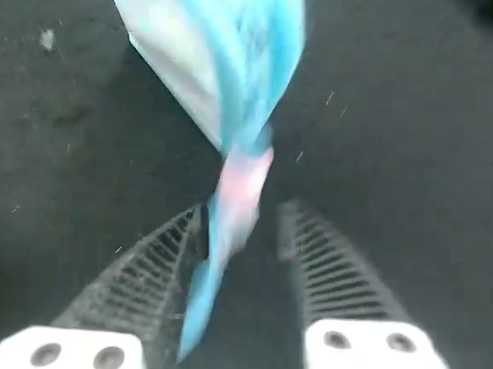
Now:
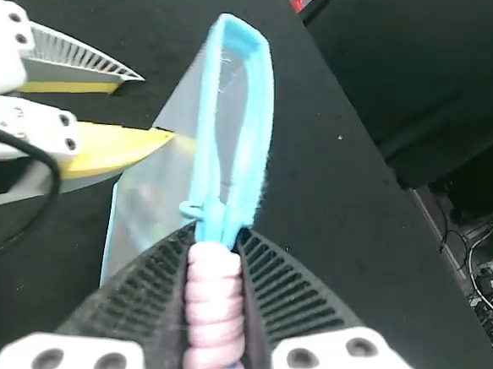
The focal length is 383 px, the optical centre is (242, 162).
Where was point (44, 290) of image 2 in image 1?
[57, 223]
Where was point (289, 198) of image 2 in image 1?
[332, 45]
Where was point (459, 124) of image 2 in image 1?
out of view
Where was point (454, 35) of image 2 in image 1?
out of view
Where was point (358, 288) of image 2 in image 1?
[446, 134]
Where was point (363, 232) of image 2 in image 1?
[439, 65]
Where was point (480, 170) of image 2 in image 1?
out of view
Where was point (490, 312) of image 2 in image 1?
out of view
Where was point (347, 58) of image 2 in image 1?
out of view
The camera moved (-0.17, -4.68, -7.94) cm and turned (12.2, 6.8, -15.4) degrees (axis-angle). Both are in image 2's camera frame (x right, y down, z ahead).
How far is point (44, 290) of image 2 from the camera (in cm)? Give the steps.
Match in image 1: (57, 223)
Lens distortion: small
Corrected for the turn = (57, 223) rotated by (-12.2, -6.8, 15.4) degrees = (-36, 252)
Shift in x = -36 - 44 = -80 px
Pixels from centre = -36 - 242 = -278 px
Depth = (focal length * move right - pixels from centre * move ahead) / shift = (383 * (-0.17) - (-278) * (-7.94)) / (-80) = (-65.11 - 2207.32) / (-80) = -2272.43 / (-80) = 28.4 cm
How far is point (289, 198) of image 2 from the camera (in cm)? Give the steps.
Match in image 1: (332, 45)
Lens distortion: small
Corrected for the turn = (332, 45) rotated by (-12.2, -6.8, 15.4) degrees = (299, 151)
Shift in y = 151 - 198 = -47 px
Pixels from centre = 151 - 162 = -11 px
Depth = (focal length * move down - pixels from centre * move ahead) / shift = (383 * (-4.68) - (-11) * (-7.94)) / (-47) = (-1792.44 - 87.34) / (-47) = -1879.78 / (-47) = 40.0 cm
